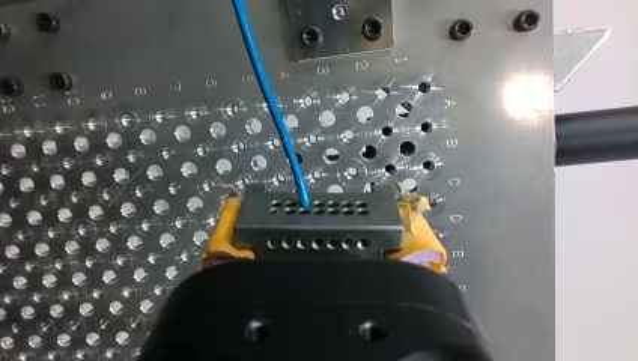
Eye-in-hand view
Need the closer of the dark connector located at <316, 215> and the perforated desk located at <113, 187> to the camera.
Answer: The dark connector, it seems.
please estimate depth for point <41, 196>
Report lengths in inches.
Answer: It's roughly 11 in from the lens.
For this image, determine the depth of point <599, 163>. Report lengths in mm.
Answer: Its depth is about 277 mm.
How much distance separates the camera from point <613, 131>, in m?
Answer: It's about 0.27 m away.
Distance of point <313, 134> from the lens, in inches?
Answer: I'd say 10 in.
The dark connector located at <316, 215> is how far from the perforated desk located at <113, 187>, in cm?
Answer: approx 19 cm
